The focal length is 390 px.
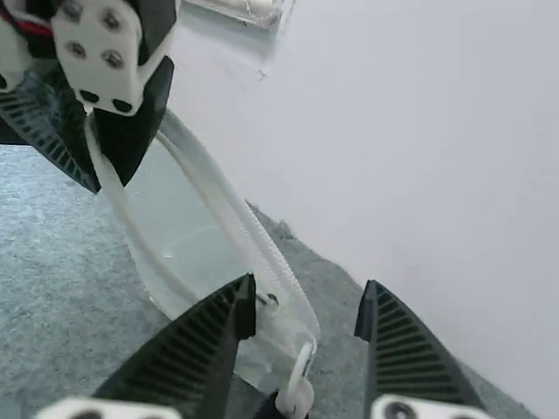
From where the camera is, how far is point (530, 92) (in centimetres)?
32.9

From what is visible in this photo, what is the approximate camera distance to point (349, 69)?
1.398ft

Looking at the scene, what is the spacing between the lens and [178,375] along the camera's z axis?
85mm

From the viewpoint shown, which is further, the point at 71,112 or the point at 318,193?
the point at 318,193

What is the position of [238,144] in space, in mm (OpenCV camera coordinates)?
(-68, -90, 539)

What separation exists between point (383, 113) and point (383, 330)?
34.2cm

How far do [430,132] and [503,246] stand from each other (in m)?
0.12

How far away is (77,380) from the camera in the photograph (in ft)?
0.80

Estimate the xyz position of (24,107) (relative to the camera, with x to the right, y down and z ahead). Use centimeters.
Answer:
(-8.6, -3.4, 12.9)

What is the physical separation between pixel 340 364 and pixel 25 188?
0.34 metres

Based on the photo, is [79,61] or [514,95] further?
[514,95]

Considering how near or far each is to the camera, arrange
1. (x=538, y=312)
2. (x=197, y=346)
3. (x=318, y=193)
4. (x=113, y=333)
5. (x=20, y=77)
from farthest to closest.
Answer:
(x=318, y=193), (x=538, y=312), (x=113, y=333), (x=20, y=77), (x=197, y=346)

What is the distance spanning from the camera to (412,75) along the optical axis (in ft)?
1.27

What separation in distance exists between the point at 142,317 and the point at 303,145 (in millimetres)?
267

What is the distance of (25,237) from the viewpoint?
1.087 feet

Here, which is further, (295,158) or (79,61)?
(295,158)

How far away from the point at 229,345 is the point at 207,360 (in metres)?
0.01

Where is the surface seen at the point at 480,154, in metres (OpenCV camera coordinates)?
(0.174, -0.051, 0.357)

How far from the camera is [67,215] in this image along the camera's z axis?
1.236 ft

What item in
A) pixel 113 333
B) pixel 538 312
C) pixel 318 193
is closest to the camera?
pixel 113 333

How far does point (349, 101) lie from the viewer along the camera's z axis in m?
0.43

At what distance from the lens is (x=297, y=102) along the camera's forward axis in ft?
1.54

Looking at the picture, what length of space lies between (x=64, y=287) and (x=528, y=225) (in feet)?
1.26
